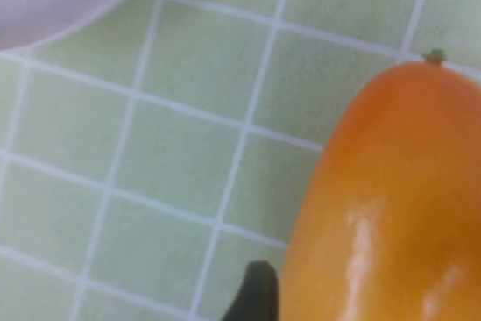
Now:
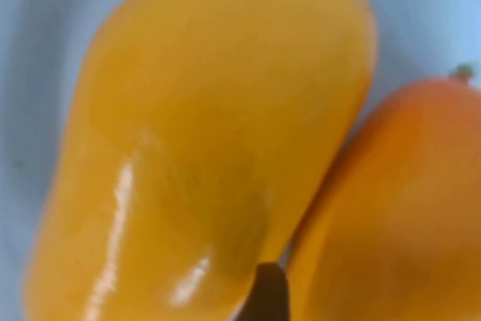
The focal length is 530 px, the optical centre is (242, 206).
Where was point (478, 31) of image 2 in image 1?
out of view
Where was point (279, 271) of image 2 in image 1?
on the gripper
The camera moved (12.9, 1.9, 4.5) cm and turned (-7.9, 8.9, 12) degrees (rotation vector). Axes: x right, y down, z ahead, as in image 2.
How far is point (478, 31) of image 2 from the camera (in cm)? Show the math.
In image 1: out of view, so can't triangulate
Estimated depth ~ 16.5 cm
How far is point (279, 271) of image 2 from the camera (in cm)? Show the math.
In image 1: it moves with the camera, so can't triangulate
Estimated depth ~ 11.2 cm
